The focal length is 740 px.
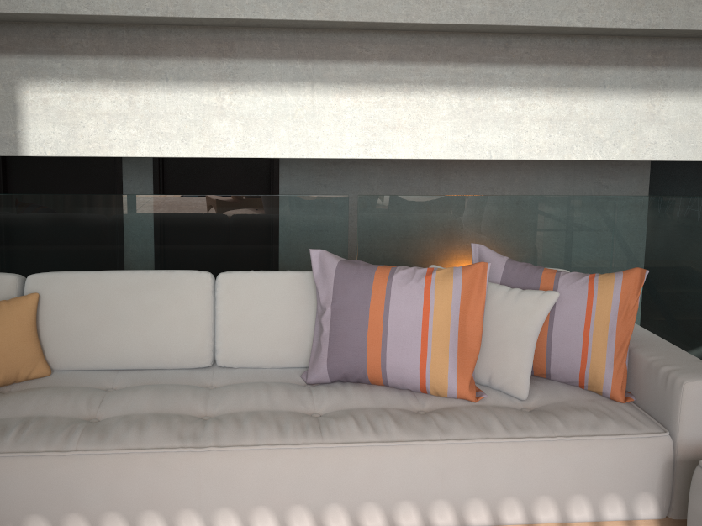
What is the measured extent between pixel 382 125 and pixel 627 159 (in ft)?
3.88

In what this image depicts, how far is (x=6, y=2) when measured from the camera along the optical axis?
2.77 m

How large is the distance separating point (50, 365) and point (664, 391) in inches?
87.5

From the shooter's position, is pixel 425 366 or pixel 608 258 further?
pixel 608 258

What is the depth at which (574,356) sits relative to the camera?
275 centimetres

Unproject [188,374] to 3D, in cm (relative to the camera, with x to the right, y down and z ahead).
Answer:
(-63, 43, 290)

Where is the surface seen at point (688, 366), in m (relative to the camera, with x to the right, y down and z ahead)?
(1.12, 0.34, 2.55)

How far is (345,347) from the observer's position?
2753 mm

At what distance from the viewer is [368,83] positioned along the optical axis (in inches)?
130

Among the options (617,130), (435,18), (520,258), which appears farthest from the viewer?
(520,258)

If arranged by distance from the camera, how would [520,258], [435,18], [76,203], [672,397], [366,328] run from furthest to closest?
[520,258] → [76,203] → [435,18] → [366,328] → [672,397]

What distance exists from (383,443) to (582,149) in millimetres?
1858

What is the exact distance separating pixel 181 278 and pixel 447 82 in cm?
148

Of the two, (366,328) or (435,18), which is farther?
(435,18)

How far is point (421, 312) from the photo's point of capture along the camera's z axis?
8.84 ft

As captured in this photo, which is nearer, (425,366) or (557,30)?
(425,366)

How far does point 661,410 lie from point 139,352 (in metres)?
1.89

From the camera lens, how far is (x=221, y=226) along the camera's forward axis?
151 inches

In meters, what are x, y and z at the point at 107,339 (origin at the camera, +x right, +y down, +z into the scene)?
(-0.95, 0.29, 2.88)

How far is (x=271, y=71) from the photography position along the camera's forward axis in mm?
3233

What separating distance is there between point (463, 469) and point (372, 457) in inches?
11.4

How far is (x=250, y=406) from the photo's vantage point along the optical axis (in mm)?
2579

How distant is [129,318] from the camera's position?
2.89 m
